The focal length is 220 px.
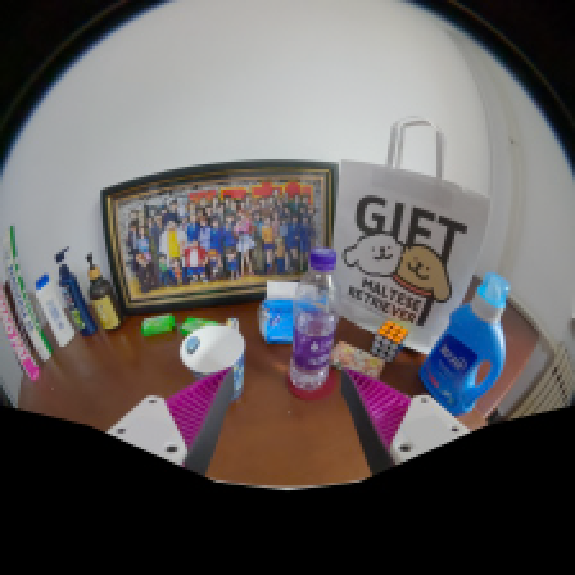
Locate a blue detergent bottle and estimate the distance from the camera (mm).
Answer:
(465, 347), 247 mm

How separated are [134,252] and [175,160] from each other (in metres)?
0.25

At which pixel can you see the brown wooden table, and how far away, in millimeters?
(283, 432), 280 millimeters

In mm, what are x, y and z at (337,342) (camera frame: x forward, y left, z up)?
(450, -101, -117)

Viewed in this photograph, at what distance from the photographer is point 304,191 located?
525mm

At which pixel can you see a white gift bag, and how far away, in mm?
[411, 252], 357 mm

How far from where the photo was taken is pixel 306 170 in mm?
490

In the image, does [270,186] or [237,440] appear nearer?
[237,440]

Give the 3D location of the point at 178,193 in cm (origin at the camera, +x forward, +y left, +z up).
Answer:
(44.5, 25.7, 21.5)

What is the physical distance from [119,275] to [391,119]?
0.90m

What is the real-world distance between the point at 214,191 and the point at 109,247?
30.3 centimetres

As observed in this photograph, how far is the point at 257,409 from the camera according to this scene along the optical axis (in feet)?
1.03

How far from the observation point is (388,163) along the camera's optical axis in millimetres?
320

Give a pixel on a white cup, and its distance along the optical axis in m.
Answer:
(214, 352), 0.328 m

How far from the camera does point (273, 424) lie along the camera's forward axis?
292 millimetres

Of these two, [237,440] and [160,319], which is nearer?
[237,440]

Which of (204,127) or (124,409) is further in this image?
(204,127)

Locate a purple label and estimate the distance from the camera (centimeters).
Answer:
(311, 334), 27.6 centimeters

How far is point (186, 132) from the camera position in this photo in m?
0.41

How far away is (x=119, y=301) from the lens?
18.25 inches

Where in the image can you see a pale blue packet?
[278, 314]

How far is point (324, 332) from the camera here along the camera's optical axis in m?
0.28

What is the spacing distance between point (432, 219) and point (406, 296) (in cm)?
15.7
